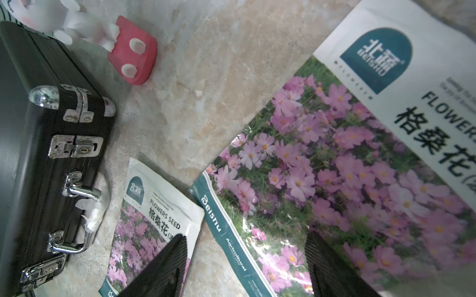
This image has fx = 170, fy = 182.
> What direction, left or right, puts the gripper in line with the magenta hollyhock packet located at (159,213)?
I'd say left.
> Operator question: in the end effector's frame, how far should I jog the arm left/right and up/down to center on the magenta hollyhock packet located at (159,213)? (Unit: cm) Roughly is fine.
The gripper should go 8 cm left and 3 cm down.
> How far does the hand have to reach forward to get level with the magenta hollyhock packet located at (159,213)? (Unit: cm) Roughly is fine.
About 5 cm along the axis.
